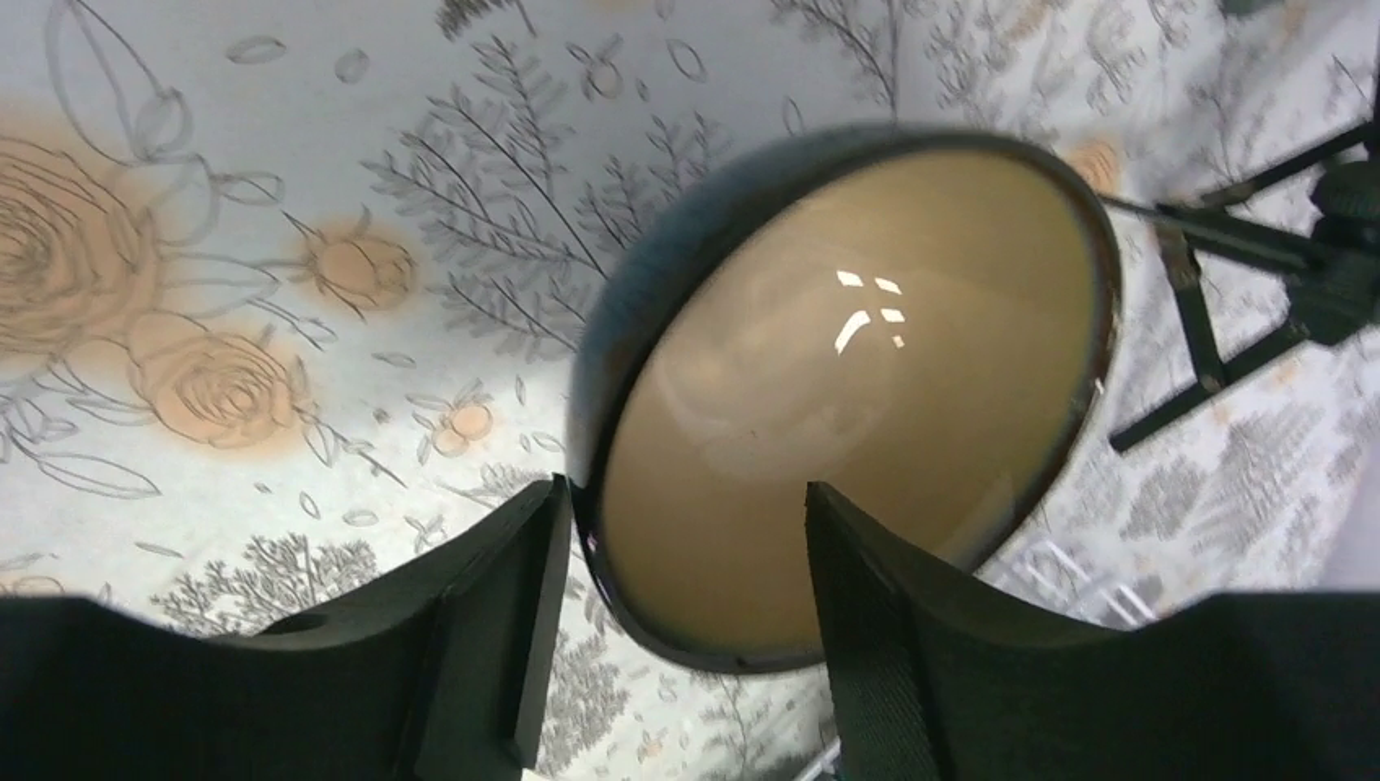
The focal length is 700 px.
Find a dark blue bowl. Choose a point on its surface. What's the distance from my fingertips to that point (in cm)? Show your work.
Where the fingertips would meet: pixel (683, 486), depth ≈ 14.9 cm
Dark blue bowl: pixel (864, 375), depth ≈ 17.3 cm
Ahead = object depth - fingertip depth = 17.3 - 14.9 = 2.4 cm
Right of the fingertips ≈ 4.5 cm
Down from the fingertips ≈ -2.4 cm
Straight-line distance = sqrt(ahead^2 + right^2 + down^2) = sqrt(2.4^2 + 4.5^2 + (-2.4)^2) = 5.6 cm
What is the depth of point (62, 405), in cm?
13.6
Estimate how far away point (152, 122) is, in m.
0.120
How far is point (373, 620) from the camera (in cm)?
7.2
